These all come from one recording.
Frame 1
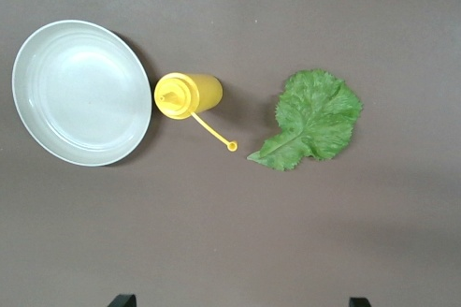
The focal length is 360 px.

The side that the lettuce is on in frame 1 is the right.
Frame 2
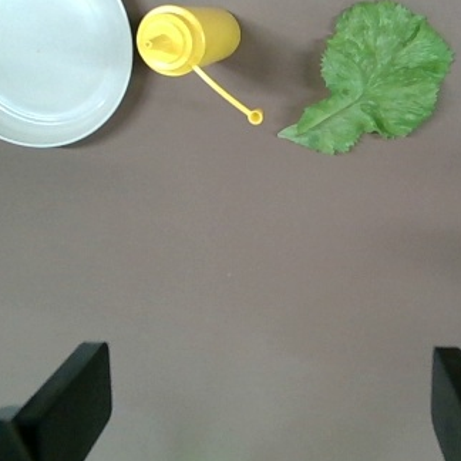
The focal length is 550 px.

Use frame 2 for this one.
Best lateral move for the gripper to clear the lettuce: left.
